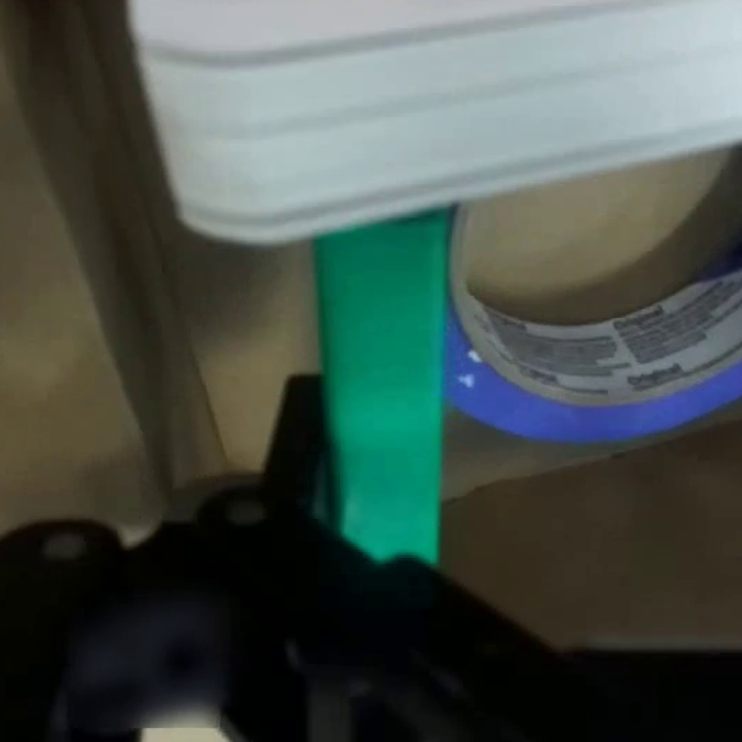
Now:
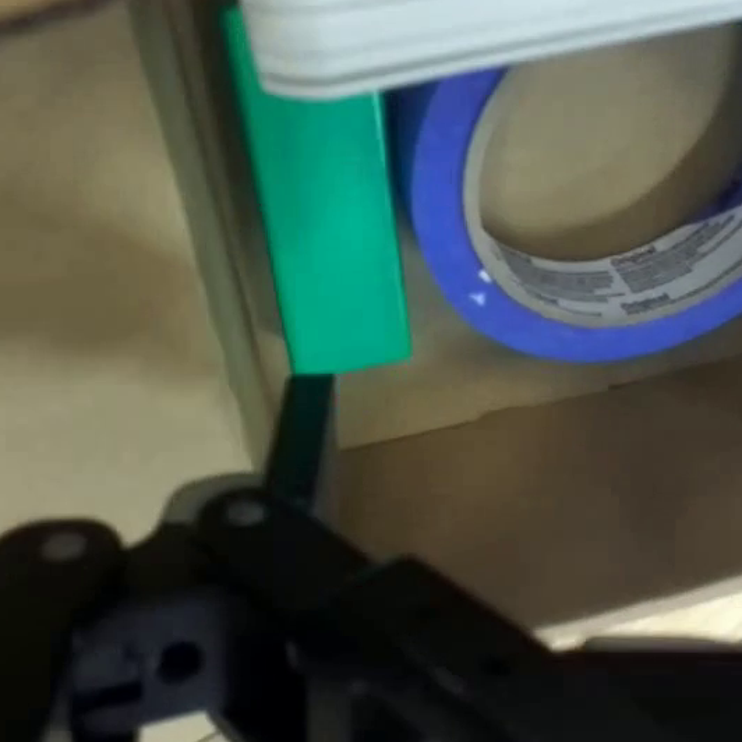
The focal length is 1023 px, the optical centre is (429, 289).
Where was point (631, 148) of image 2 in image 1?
[635, 201]
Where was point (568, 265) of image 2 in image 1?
[566, 330]
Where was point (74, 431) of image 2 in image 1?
out of view
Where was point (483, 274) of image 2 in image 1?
[472, 354]
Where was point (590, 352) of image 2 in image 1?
[593, 430]
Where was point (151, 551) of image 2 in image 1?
on the gripper
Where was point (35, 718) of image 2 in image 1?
on the gripper
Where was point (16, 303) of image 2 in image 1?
out of view
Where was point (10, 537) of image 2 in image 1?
on the gripper
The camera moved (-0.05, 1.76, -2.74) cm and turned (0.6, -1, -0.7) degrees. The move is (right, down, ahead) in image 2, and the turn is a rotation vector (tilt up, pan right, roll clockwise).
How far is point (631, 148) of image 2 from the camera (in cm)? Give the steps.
Match in image 1: (635, 201)
Lens distortion: small
With the camera's turn undone = (635, 201) rotated by (-0.6, 1, 0.7) degrees = (654, 214)
Disparity in y = 214 - 148 = 66 px
Pixels from centre = 214 - 289 = -75 px
Depth = (focal length · move down - pixels from centre · move ahead) / disparity = (1023 · 1.76 - (-75) · (-2.74)) / 66 = (1800.48 - 205.5) / 66 = 1594.98 / 66 = 24.2 cm
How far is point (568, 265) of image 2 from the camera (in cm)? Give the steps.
Match in image 1: (566, 330)
Lens distortion: small
With the camera's turn undone = (566, 330) rotated by (-0.6, 1, 0.7) degrees = (584, 343)
Disparity in y = 343 - 265 = 78 px
Pixels from centre = 343 - 289 = 54 px
Depth = (focal length · move down - pixels from centre · move ahead) / disparity = (1023 · 1.76 - 54 · (-2.74)) / 78 = (1800.48 - (-147.96)) / 78 = 1948.44 / 78 = 25.0 cm
